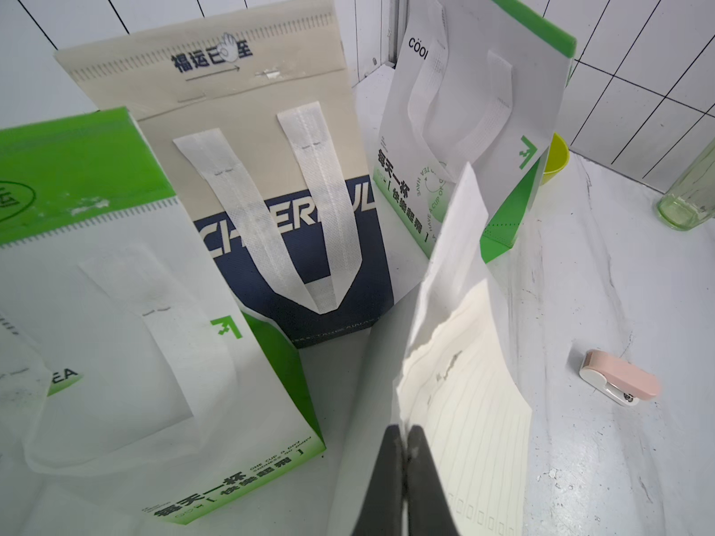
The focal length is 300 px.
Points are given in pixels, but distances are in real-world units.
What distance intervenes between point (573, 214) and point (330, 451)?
1.434 feet

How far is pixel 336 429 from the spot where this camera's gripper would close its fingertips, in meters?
0.228

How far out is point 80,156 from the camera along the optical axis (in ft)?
0.390

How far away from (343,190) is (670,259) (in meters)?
0.478

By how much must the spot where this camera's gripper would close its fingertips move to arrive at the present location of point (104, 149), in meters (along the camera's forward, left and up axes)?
(0.026, 0.101, 0.090)

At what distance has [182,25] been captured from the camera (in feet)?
0.474

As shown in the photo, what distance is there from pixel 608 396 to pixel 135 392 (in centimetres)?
41.1

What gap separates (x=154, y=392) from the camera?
0.170m

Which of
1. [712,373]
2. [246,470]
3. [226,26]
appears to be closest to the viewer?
[226,26]

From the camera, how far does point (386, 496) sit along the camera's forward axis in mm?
67

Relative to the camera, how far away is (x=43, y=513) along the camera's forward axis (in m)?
0.285

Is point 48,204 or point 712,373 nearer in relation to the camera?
point 48,204

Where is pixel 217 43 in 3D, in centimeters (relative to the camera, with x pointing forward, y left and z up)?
(15.1, 6.3, 9.7)

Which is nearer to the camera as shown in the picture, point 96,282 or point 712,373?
point 96,282

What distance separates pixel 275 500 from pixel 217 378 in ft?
0.551

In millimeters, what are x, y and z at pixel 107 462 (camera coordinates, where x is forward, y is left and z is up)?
(175, 126, -94)

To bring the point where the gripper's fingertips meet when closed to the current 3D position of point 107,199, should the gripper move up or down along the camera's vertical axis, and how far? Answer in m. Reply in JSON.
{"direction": "up", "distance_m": 0.075}

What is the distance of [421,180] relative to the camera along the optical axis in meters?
0.339

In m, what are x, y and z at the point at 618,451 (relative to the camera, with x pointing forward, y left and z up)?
(0.269, -0.265, -0.175)

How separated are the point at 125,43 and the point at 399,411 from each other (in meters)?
0.178

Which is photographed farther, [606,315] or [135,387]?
[606,315]

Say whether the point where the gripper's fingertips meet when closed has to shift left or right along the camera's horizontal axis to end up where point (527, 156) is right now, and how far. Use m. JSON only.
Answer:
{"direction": "right", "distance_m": 0.125}

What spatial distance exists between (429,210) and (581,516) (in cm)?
31.7

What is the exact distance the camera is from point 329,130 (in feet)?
0.623

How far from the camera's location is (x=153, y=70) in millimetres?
153

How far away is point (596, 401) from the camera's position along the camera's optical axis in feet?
0.960

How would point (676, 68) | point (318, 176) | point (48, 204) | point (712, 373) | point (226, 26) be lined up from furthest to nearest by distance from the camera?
1. point (676, 68)
2. point (712, 373)
3. point (318, 176)
4. point (226, 26)
5. point (48, 204)
